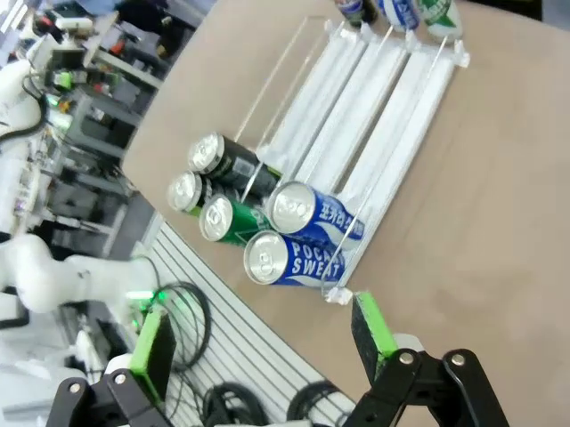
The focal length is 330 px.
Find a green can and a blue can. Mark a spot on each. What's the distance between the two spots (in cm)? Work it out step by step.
Green can: pixel (228, 221), depth ≈ 34.1 cm
Blue can: pixel (276, 258), depth ≈ 29.7 cm
Offset in the image plane ≈ 6.2 cm
Depth offset = 34.1 - 29.7 = 4.4 cm
Total distance = √(offset in the image plane² + depth offset²) = √(6.2² + 4.4²) = 7.6 cm
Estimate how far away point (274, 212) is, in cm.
30.8
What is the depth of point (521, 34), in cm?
31.4
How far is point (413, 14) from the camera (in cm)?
37.8
